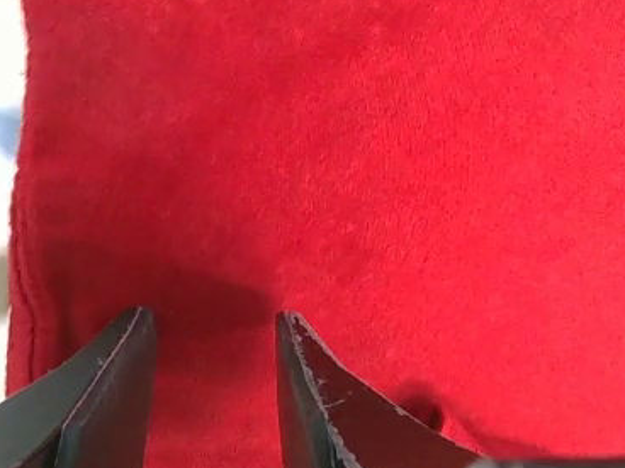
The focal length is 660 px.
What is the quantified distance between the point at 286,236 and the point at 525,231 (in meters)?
0.062

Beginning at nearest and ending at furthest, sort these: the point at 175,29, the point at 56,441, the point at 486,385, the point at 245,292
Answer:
the point at 56,441 → the point at 175,29 → the point at 245,292 → the point at 486,385

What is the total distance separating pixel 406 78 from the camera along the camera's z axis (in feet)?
0.490

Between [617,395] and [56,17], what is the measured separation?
0.178 metres

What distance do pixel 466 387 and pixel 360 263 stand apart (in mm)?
49

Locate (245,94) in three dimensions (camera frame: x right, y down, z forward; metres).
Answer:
(-0.014, -0.030, 0.139)

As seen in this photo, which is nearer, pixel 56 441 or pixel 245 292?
pixel 56 441

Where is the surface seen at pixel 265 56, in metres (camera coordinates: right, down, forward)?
(-0.010, -0.037, 0.138)

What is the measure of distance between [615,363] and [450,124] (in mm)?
89

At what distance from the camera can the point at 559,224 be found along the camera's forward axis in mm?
173

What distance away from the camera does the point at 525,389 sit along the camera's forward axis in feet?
0.610

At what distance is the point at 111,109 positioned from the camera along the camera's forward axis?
13.0 centimetres

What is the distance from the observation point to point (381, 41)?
0.145 meters

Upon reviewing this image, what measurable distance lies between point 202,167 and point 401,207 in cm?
4.8

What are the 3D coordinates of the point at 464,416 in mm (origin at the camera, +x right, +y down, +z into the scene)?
(40, 49, 182)

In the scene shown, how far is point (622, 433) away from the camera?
0.202 meters

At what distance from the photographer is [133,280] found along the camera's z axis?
5.65 inches

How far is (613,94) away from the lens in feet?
0.543

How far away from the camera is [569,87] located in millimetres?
162

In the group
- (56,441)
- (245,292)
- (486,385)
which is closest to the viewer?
(56,441)

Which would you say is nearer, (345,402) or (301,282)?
(345,402)

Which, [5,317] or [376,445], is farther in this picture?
[5,317]
